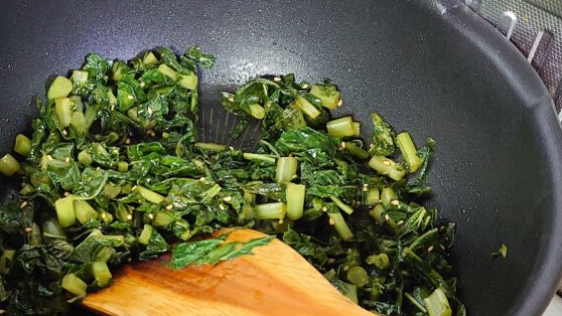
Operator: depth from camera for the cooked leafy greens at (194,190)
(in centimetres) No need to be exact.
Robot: It's about 43 centimetres away.
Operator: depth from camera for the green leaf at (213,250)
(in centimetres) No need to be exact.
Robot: It's about 40 centimetres away.
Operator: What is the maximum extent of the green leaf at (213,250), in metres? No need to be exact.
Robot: Looks like 0.04 metres.
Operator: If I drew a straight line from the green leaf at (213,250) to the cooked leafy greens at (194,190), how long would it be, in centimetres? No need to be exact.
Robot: Around 4 centimetres.
